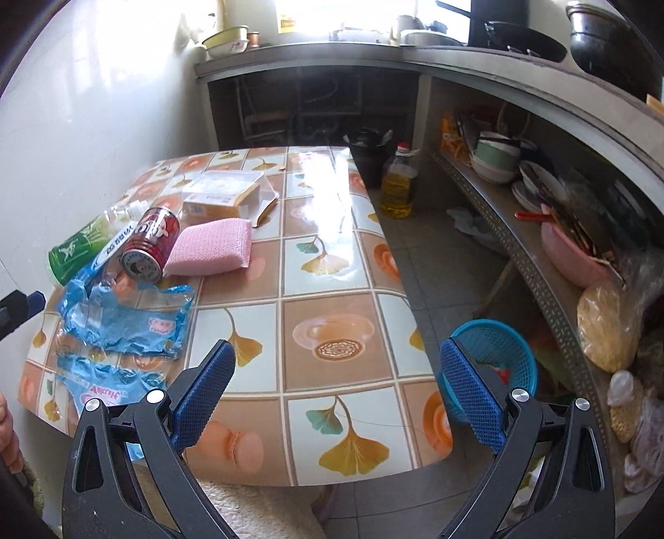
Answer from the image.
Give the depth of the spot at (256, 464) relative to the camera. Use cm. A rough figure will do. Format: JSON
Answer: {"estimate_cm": 15}
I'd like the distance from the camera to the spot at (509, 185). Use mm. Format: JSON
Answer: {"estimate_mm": 664}
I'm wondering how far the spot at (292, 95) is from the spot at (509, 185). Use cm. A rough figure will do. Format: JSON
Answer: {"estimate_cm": 119}
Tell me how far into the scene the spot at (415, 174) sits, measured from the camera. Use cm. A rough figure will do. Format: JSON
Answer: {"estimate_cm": 99}
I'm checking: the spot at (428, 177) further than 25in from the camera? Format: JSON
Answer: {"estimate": true}
